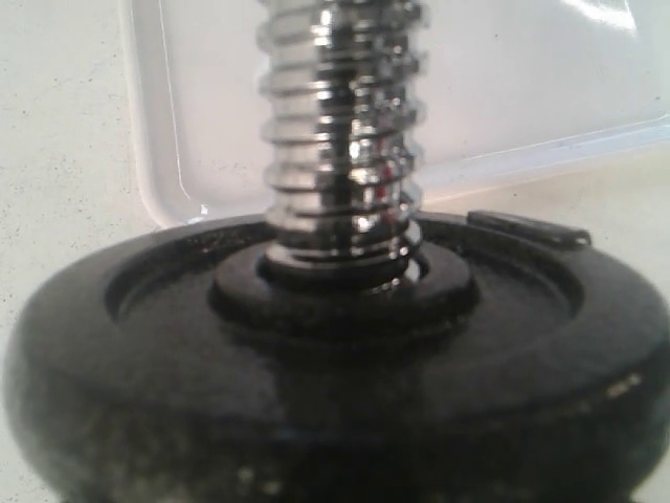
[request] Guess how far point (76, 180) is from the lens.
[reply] 24.1 centimetres
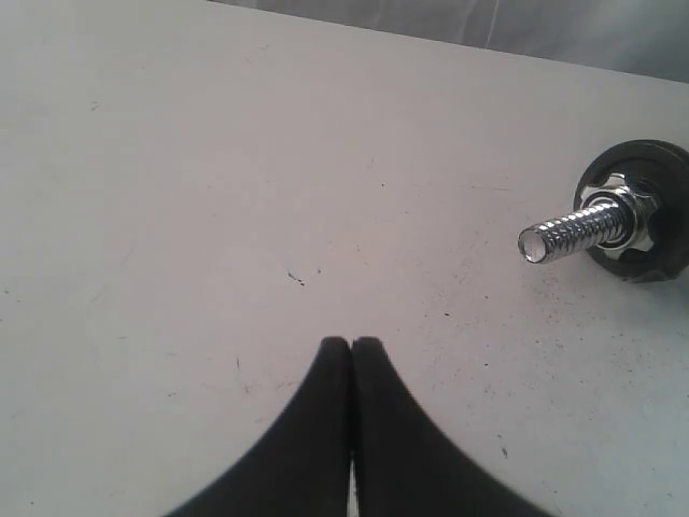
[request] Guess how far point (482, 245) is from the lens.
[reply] 36.3 centimetres
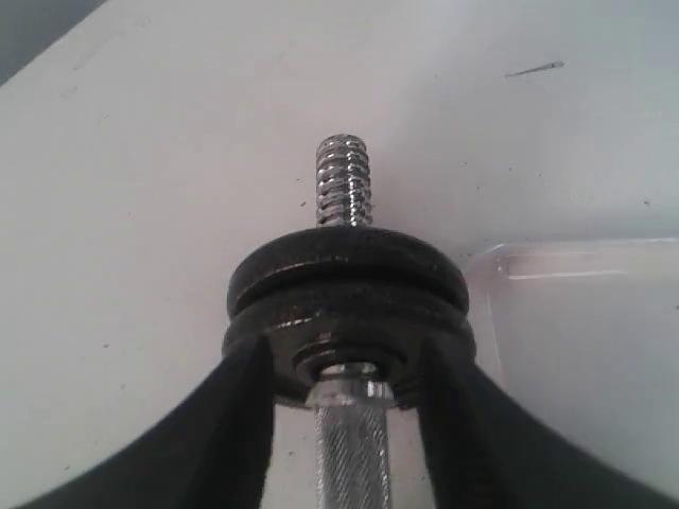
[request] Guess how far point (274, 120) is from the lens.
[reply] 31.8 centimetres
